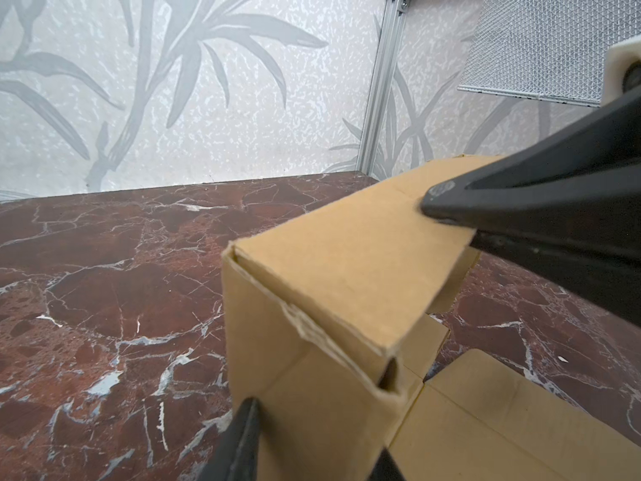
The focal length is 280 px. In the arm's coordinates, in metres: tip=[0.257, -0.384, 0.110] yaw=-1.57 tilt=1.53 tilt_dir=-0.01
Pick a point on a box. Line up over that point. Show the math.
Box: at (332, 283)
Spot straight below the gripper: (299, 416)
Offset right in the image: about 0.002 m
Offset up in the image: about -0.001 m
Image right, in the arm's axes = (cos(yaw), sin(yaw)) = (cos(-1.57), sin(-1.57)) = (0.001, -1.000)
Image up, in the arm's axes = (-sin(yaw), cos(yaw)) = (1.000, 0.001)
Move = offset right * image right + offset up * image up = 0.002 * (0.001, -1.000) + (-0.001) * (1.000, 0.001) = (-0.001, -0.002) m
Target = tip + move = (0.257, -0.384) + (-0.001, -0.002) = (0.256, -0.386) m
Length of the move = sqrt((-0.001)^2 + (-0.002)^2) = 0.002 m
Lined up already (within 0.02 m)? 0.002 < 0.02, so yes
